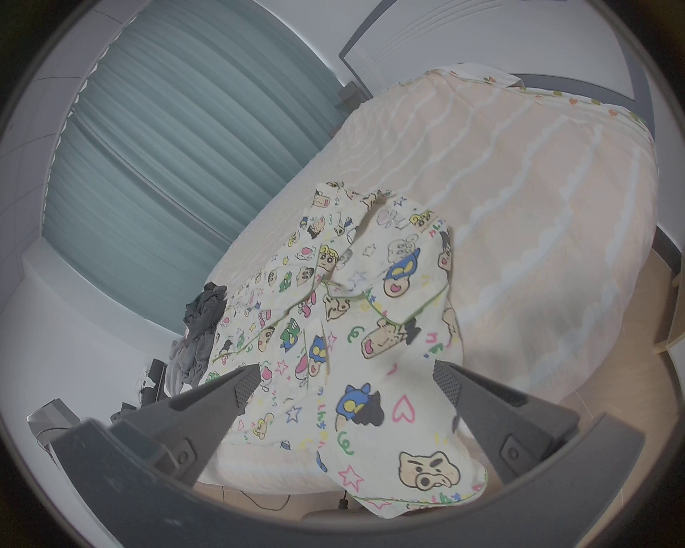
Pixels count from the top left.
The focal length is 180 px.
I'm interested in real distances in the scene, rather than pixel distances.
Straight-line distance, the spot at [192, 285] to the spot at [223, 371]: 1.91 meters.
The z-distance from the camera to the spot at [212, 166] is 1.18 meters.
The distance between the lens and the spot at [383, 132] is 0.43 meters.
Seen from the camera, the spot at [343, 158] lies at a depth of 0.61 meters.
